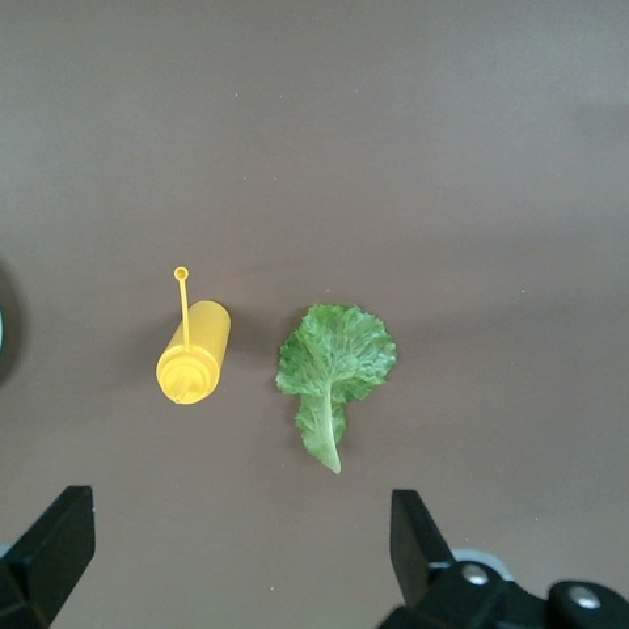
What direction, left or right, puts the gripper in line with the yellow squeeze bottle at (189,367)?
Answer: left
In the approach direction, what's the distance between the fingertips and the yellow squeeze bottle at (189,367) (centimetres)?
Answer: 20.8
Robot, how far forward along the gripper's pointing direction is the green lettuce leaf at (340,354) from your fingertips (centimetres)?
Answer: 34.8
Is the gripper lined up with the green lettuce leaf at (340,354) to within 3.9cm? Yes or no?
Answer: No.
